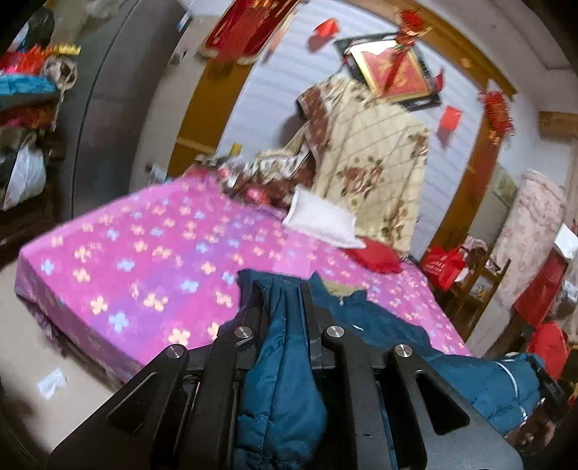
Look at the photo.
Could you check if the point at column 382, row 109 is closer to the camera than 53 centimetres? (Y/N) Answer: N
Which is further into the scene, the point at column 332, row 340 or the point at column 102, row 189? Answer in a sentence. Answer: The point at column 102, row 189 is deeper.
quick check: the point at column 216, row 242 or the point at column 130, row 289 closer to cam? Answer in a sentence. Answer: The point at column 130, row 289 is closer.
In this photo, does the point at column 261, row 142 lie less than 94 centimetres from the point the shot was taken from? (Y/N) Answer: N
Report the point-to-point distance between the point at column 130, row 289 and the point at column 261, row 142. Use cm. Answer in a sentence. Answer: That's roughly 125.0 centimetres.
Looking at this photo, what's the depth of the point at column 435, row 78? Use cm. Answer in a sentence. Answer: I'd estimate 104.4 centimetres.
